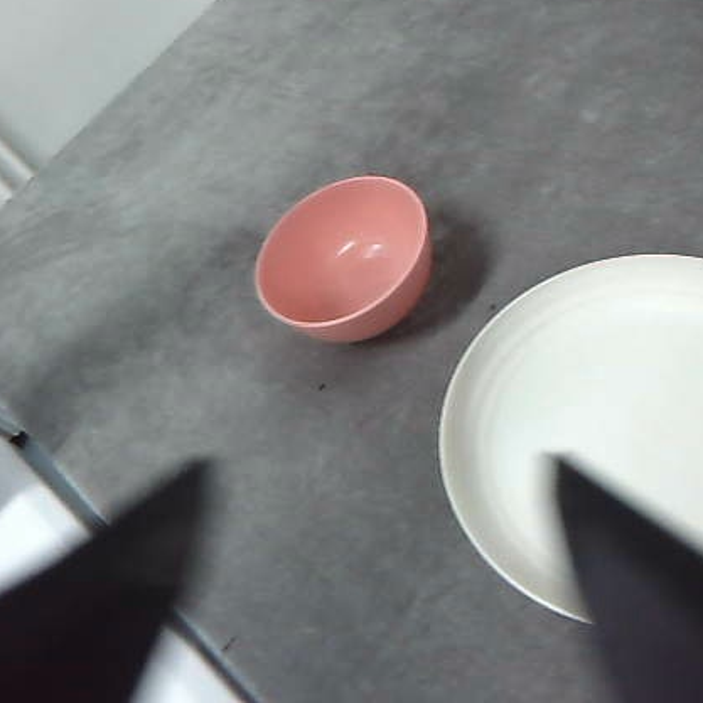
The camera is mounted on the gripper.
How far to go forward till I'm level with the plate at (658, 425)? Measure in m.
0.241 m

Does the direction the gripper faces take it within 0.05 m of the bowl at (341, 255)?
no

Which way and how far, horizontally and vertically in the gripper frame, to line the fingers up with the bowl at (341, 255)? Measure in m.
left 0.025 m, down 0.097 m

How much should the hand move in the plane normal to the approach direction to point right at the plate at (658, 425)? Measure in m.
right 0.146 m, down 0.134 m

